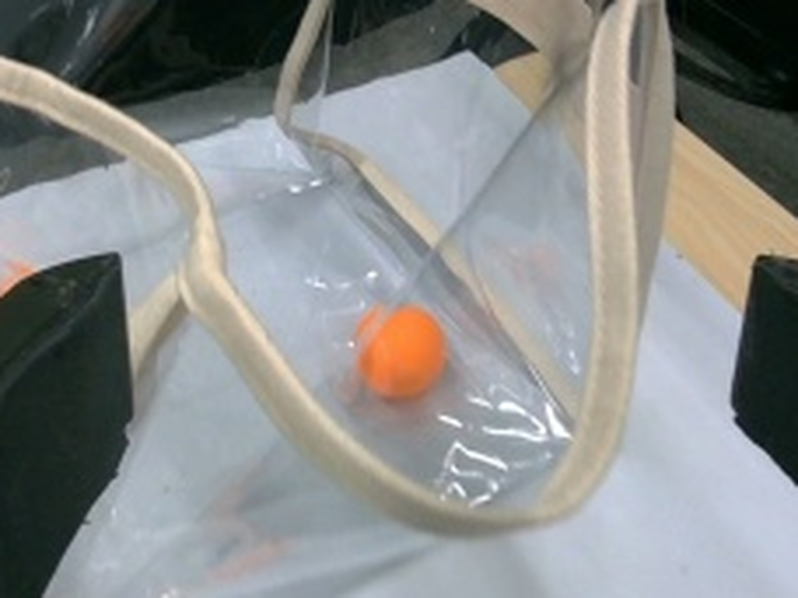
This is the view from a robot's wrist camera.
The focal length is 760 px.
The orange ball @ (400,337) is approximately 3.5 cm in width.
